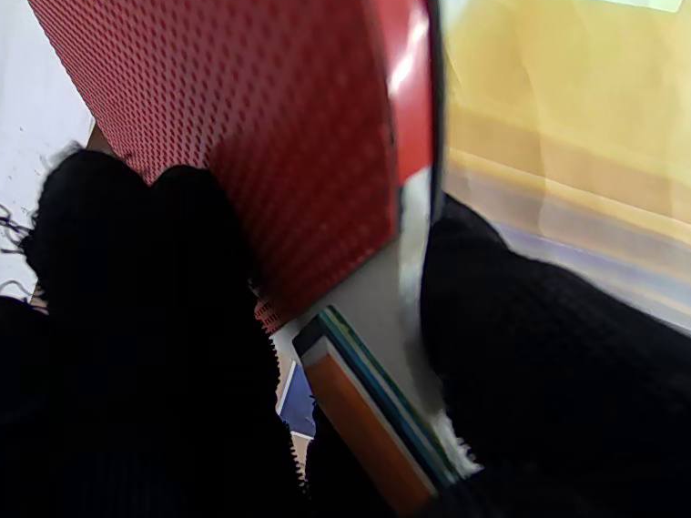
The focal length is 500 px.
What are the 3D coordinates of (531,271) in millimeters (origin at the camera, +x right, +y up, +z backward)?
(23, -2, -71)

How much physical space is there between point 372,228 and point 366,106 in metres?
0.02

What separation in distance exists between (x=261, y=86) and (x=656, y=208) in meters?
0.66

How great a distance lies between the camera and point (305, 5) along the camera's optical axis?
6.2 cm

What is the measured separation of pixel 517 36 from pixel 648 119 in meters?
0.17

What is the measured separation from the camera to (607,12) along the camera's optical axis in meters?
0.65

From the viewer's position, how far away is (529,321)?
66 mm

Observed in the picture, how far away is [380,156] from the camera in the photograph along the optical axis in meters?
0.07

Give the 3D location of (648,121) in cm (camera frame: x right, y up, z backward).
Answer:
(33.3, 15.3, -64.2)

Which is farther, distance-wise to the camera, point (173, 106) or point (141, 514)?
point (173, 106)

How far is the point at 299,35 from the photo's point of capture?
6.5cm

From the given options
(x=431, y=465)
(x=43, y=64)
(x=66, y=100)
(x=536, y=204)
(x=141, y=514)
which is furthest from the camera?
(x=536, y=204)

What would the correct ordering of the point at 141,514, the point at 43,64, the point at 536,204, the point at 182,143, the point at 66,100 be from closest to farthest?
the point at 141,514 → the point at 182,143 → the point at 43,64 → the point at 66,100 → the point at 536,204

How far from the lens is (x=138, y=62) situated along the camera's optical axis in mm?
103

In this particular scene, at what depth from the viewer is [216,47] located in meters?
0.08

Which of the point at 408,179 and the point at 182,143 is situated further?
the point at 182,143

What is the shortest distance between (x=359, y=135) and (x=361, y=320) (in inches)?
1.19

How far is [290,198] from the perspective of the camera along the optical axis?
0.08 metres

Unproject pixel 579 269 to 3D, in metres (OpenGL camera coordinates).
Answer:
(0.253, -0.013, -0.612)

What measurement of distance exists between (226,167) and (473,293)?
51 millimetres

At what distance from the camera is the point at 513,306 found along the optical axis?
0.222 ft

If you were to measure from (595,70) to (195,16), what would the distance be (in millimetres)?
657

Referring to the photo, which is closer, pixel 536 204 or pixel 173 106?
pixel 173 106
